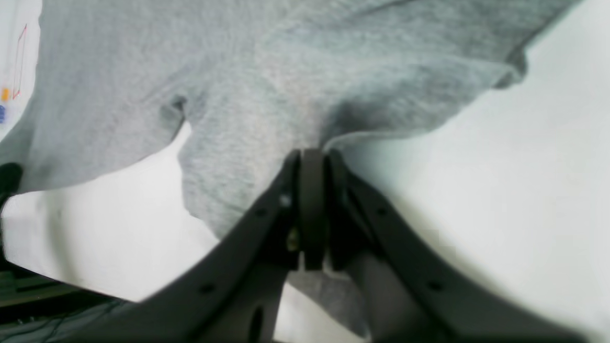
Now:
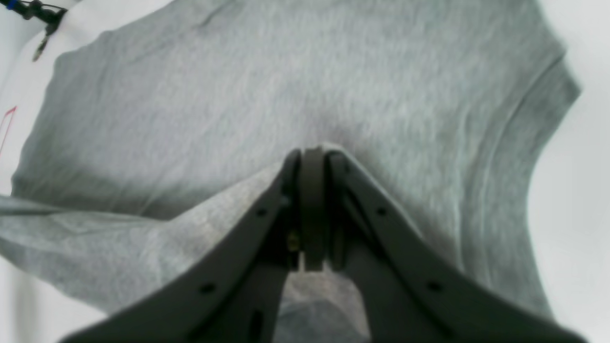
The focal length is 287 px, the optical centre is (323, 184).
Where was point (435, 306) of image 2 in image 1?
on the gripper
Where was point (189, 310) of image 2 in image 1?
on the gripper
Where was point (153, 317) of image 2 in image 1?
on the gripper
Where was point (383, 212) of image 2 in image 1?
on the gripper
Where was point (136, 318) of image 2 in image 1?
on the gripper
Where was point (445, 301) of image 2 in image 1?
on the gripper
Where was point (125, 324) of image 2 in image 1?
on the gripper
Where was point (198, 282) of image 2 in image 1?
on the gripper
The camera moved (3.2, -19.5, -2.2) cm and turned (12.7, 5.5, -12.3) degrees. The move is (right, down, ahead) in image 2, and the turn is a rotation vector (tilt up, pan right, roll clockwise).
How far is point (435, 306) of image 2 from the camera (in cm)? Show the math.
In image 1: it moves with the camera, so can't triangulate
Estimated depth: about 5.4 cm
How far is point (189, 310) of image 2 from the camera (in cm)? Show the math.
In image 1: it moves with the camera, so can't triangulate
Estimated depth: about 5.3 cm
